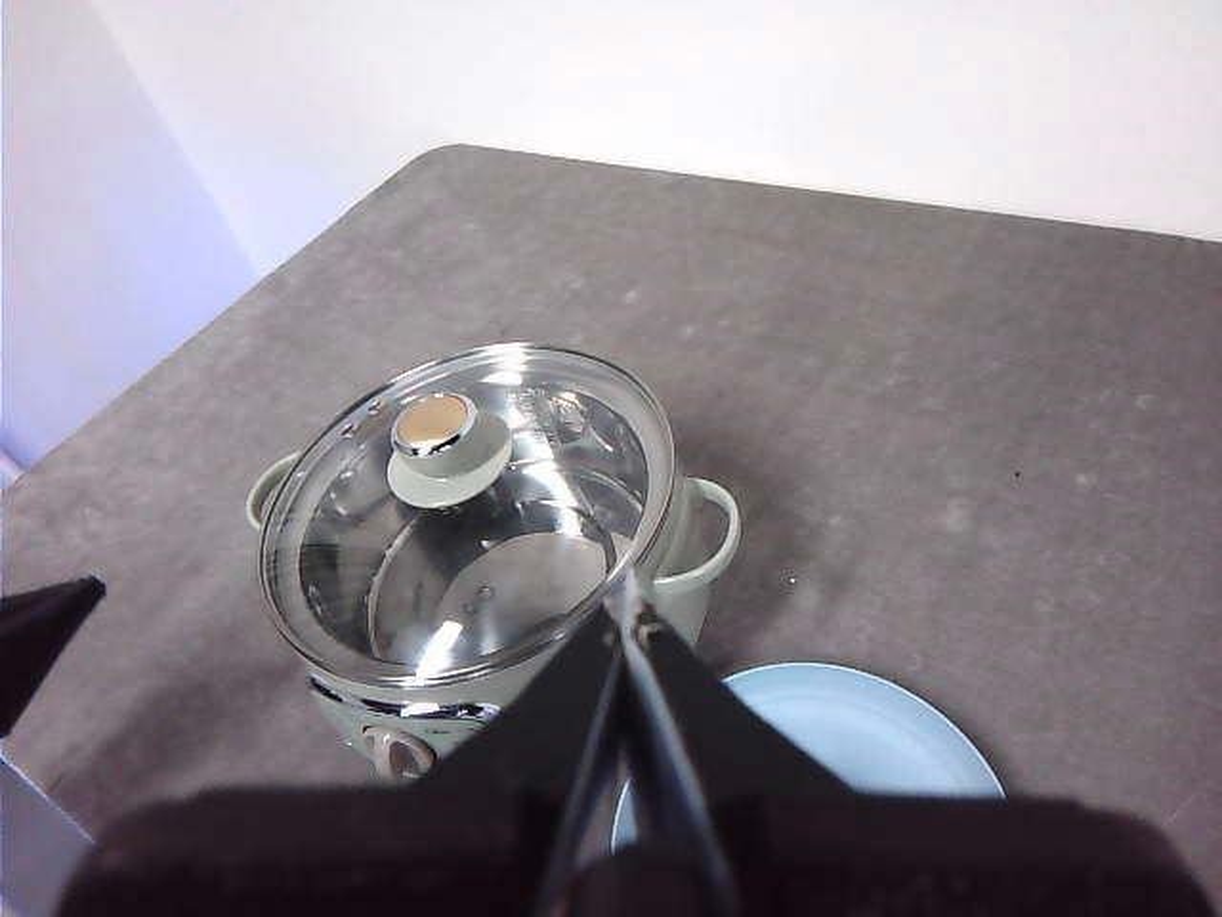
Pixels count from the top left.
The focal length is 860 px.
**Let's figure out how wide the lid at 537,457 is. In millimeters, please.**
241 millimeters

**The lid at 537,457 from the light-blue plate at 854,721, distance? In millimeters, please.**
253 millimeters

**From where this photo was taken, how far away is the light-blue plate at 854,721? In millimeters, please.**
479 millimeters

